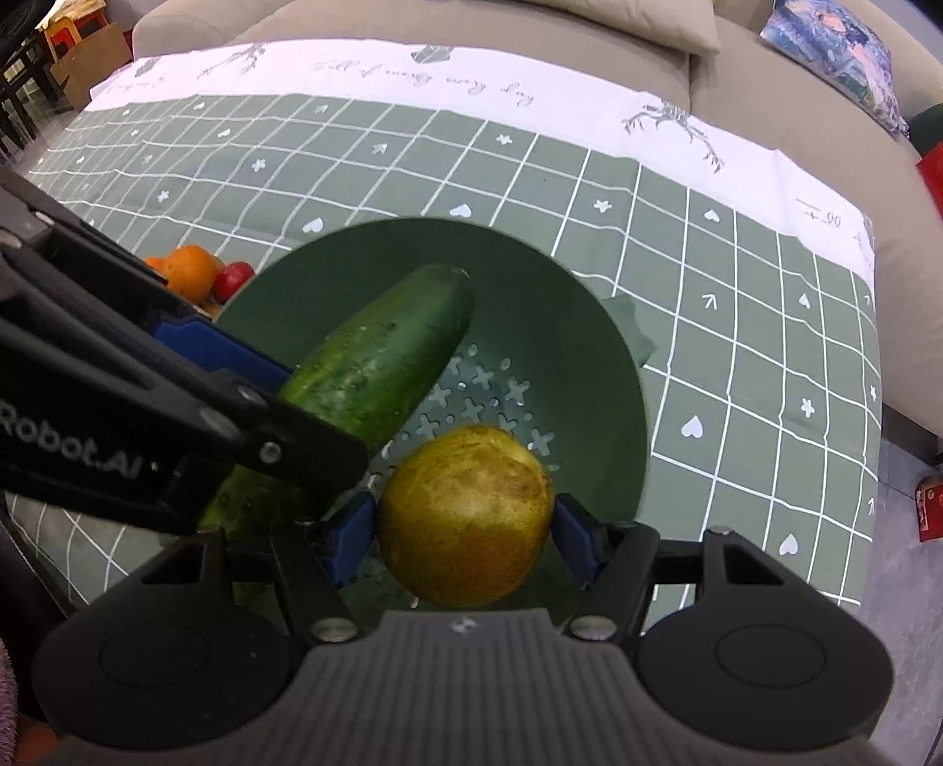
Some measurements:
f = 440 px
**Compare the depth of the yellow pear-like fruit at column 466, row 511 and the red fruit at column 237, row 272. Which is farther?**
red fruit

